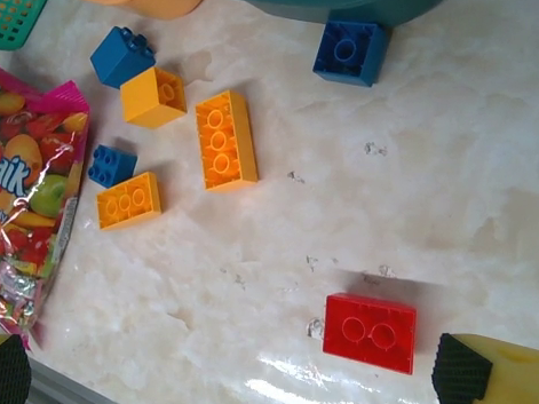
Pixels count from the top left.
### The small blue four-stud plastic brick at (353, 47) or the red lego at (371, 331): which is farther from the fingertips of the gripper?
the small blue four-stud plastic brick

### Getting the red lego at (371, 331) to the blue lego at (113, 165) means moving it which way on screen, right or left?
left

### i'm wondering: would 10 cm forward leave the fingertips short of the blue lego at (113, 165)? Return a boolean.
true

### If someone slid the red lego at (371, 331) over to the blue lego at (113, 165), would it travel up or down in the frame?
up

